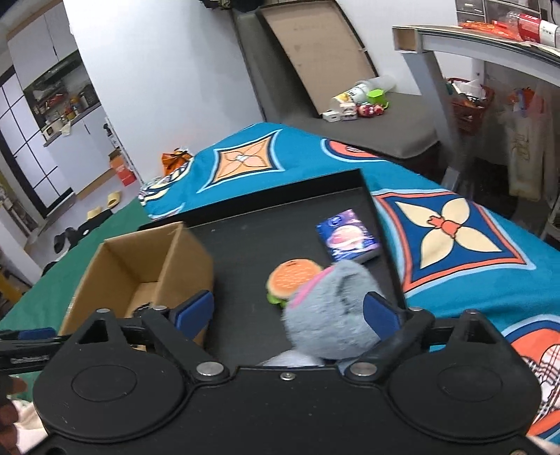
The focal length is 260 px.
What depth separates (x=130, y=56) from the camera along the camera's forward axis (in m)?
0.991

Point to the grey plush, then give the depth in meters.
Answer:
(328, 307), 0.188 meters

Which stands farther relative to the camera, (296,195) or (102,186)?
(102,186)

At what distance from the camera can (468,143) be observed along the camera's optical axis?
523 millimetres

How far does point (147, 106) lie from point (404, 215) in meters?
1.475

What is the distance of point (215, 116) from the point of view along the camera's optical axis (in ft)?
4.825

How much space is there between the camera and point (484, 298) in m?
0.204

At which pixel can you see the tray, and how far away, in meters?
(245,238), 0.366 meters

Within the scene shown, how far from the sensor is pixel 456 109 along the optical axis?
0.422 m

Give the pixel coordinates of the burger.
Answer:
(292,281)

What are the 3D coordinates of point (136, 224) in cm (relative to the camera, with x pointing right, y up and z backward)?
(-32.9, 1.3, -50.0)

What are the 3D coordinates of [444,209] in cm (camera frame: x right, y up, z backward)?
(20.5, 2.8, -29.8)

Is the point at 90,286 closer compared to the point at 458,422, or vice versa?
the point at 458,422

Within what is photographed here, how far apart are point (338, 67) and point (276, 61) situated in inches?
8.49

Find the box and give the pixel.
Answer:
(140, 265)

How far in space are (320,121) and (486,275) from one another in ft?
1.961

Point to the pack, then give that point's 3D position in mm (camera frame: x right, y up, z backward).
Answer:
[350,235], at (70, -6, -288)

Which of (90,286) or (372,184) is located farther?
(372,184)

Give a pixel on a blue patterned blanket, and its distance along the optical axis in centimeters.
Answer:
(455, 231), 27.3 centimeters

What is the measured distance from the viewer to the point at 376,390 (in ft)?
0.159

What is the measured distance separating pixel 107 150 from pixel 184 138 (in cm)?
124.4

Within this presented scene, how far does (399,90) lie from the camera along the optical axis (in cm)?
76.1

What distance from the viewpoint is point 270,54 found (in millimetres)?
636
